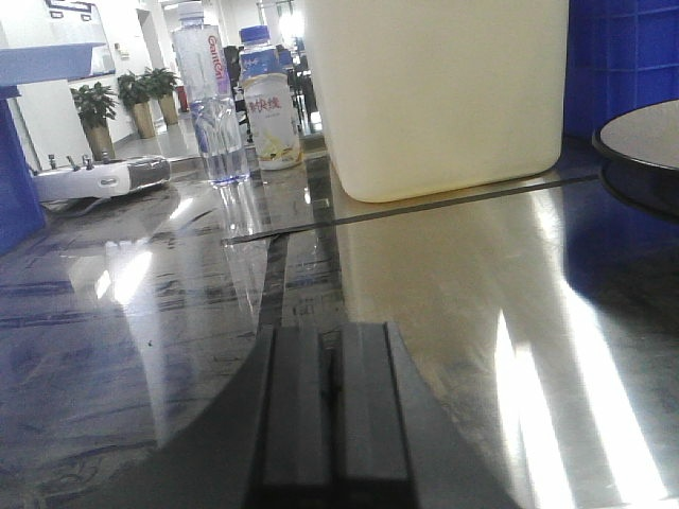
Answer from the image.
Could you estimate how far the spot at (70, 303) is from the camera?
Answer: 16.5 inches.
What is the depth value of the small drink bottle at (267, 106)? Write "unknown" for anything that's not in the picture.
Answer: 27.4 inches.
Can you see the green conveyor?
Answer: No.
